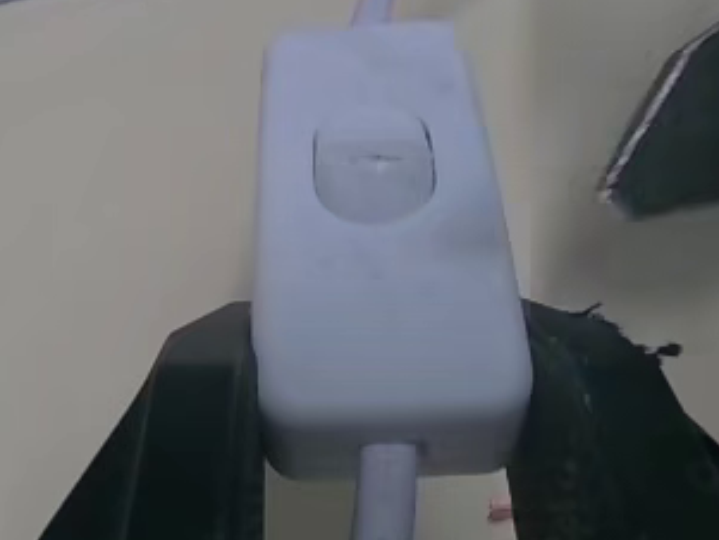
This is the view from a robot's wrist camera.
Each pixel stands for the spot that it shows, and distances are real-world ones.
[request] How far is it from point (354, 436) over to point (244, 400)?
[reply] 0.5 in
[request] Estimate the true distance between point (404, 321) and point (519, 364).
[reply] 0.4 in
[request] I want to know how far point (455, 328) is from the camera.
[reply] 3.2 in
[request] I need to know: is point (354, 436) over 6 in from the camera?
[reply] no
